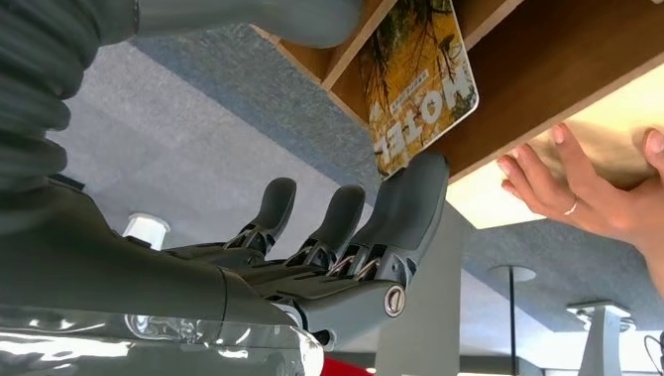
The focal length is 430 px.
Tell me how far into the scene the surface at [299, 103] sits, measured from the camera. (in metres)
About 1.57 metres.
For the log: distance between the yellow card at [415, 70] and the surface at [460, 142]? (in metres)
If it isn't there, say "not visible".
Looks like 0.03 metres.
